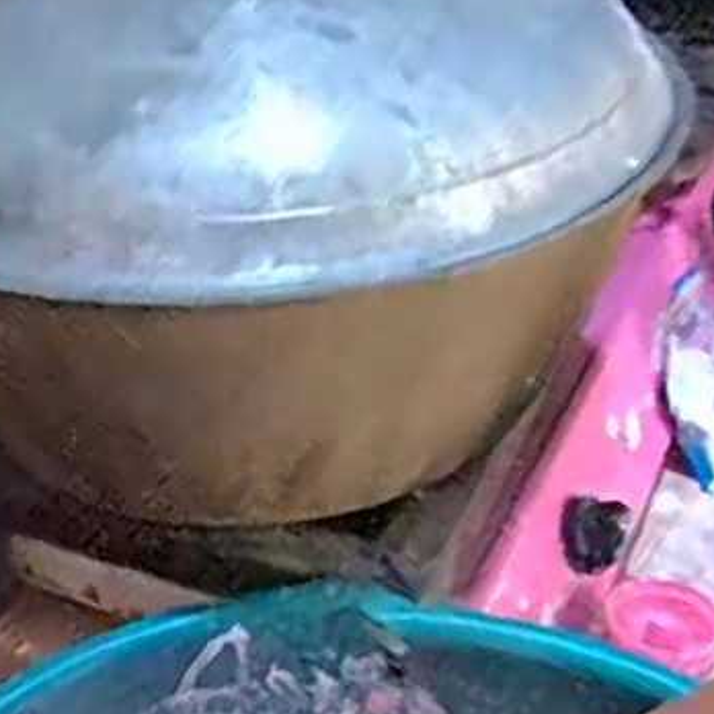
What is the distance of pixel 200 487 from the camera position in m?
0.61

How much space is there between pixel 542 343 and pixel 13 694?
1.011ft

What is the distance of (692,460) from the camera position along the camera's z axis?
877mm

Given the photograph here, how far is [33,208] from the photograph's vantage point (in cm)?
48.5

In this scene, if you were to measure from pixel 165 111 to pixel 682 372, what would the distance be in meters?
0.51

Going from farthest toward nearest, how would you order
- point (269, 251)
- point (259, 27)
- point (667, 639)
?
point (667, 639), point (259, 27), point (269, 251)

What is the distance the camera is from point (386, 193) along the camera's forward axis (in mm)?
496

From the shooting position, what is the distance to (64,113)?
1.653 feet

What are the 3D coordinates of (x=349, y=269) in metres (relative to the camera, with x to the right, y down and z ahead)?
(-0.003, -0.035, 0.489)

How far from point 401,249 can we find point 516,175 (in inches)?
2.58

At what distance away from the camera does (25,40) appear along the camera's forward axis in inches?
21.20

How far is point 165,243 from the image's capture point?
1.579 ft

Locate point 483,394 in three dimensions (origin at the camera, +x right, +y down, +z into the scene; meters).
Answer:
(0.063, 0.019, 0.622)

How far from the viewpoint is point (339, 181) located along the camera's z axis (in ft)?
1.61

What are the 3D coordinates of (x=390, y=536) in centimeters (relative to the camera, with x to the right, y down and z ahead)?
(1.7, 9.2, 62.4)

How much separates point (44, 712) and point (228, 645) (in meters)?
0.09

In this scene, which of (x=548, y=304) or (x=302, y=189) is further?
(x=548, y=304)

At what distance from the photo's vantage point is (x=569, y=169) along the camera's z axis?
544mm

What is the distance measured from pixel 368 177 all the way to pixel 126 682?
9.46 inches

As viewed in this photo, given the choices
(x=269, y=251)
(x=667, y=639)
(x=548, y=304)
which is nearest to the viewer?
(x=269, y=251)

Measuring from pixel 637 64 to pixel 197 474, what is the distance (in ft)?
0.98

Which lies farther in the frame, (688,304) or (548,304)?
(688,304)

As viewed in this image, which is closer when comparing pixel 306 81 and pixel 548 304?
pixel 306 81
